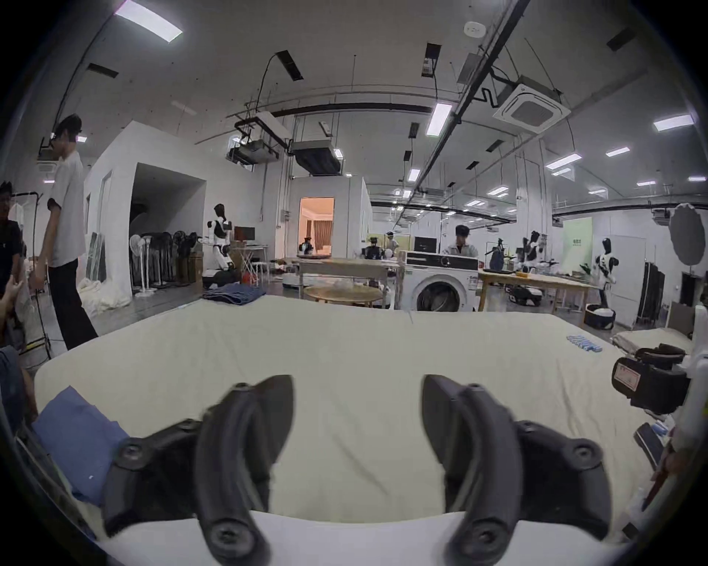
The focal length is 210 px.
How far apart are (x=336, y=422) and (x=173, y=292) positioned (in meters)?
4.190

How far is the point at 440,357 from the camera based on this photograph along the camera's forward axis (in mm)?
558

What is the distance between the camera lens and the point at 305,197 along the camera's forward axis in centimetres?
638.6

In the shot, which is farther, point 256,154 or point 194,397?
point 256,154

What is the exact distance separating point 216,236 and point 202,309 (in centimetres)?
318.0

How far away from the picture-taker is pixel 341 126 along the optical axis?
611.6 cm

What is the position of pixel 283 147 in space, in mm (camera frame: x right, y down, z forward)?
(-2207, -4207, 5399)

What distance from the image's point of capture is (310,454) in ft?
0.789

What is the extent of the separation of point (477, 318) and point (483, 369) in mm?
510

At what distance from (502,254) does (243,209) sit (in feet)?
20.027

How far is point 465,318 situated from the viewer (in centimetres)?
90.8

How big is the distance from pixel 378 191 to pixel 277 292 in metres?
7.263

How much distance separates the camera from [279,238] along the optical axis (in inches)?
240.47

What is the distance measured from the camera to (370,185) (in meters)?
8.915

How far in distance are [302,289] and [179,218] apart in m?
4.760

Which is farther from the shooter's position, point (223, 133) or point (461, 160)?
point (461, 160)

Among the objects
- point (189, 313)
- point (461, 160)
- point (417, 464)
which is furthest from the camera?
point (461, 160)

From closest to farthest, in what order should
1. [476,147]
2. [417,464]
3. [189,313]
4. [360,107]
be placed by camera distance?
[417,464] < [189,313] < [360,107] < [476,147]

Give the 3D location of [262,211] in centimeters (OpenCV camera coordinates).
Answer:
(-280.4, -220.8, 578.4)

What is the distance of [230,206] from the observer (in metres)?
4.715

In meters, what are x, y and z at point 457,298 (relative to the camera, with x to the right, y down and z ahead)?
(0.809, 0.115, 1.516)

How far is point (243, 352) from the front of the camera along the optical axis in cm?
49.3

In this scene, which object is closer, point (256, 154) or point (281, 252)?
point (256, 154)
